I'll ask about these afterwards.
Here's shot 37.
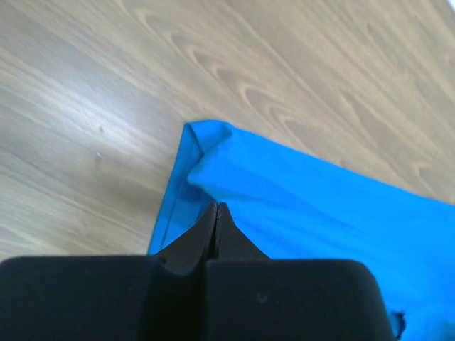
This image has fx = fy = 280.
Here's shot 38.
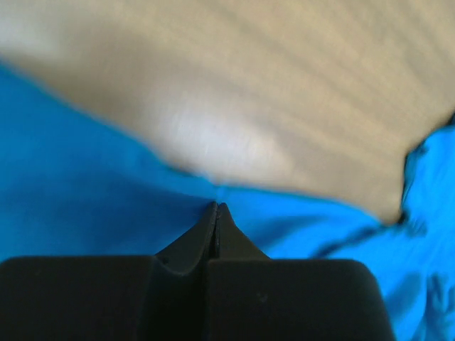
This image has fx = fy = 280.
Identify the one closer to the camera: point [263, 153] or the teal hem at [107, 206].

The teal hem at [107, 206].

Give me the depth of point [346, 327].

28 mm.

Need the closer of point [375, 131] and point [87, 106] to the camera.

Point [87, 106].

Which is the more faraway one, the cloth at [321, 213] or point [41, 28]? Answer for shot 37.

The cloth at [321, 213].

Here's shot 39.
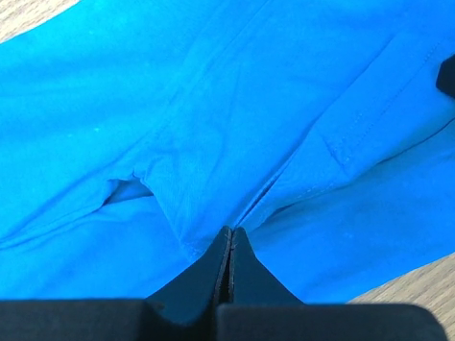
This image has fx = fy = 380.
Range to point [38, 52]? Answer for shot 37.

212 mm.

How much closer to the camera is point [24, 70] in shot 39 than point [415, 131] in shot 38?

40 mm.

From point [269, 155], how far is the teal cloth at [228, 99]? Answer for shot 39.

36 mm.

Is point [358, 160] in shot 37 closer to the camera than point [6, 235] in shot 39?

No.

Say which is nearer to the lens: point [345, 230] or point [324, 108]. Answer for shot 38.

Point [324, 108].

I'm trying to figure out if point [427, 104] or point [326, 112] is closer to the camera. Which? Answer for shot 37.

Point [326, 112].

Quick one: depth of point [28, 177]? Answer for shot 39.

191 mm.

